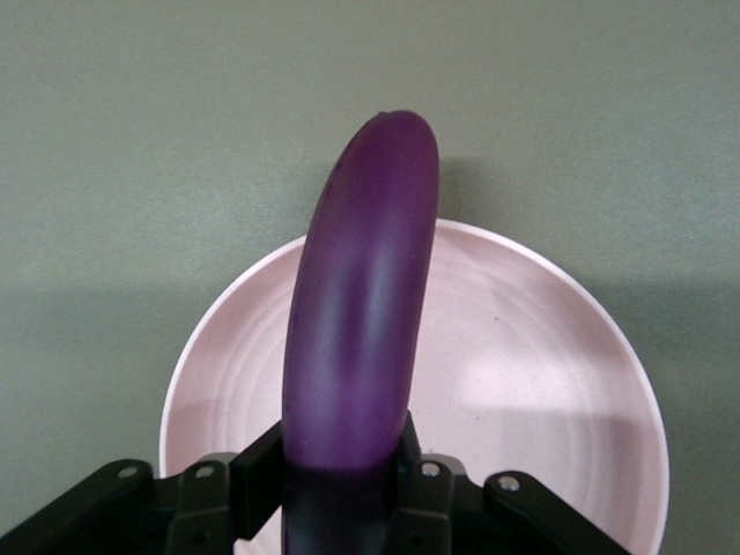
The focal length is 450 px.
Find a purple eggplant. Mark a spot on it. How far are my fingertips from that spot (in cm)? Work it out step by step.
Where the fingertips would meet: at (345, 451), depth ≈ 16.4 cm
Purple eggplant: at (359, 297), depth ≈ 11.1 cm
Ahead = object depth - fingertip depth = 11.1 - 16.4 = -5.3 cm
Right of the fingertips ≈ 0.7 cm
Down from the fingertips ≈ -5.8 cm
Distance = √(ahead² + right² + down²) = √((-5.3)² + 0.7² + (-5.8)²) = 7.9 cm
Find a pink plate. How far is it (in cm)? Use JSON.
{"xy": [530, 382], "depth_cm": 18.9}
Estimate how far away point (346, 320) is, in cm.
11.1
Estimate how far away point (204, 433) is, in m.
0.191
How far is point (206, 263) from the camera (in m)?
0.210
